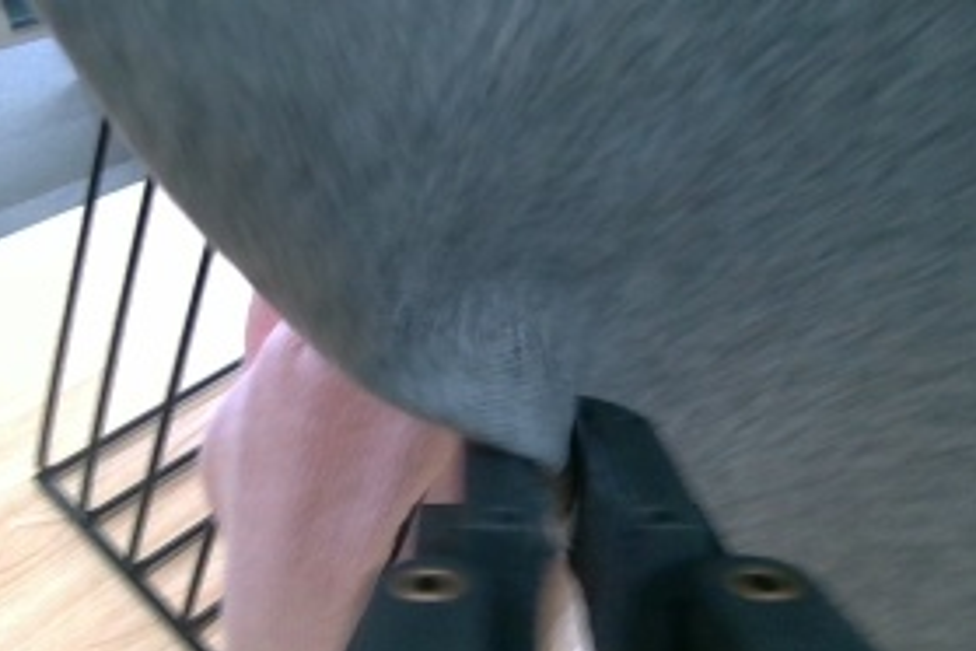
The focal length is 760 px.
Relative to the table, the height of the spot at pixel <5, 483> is 0.000 m.
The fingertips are 0.152 m off the table.
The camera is 0.236 m above the table.
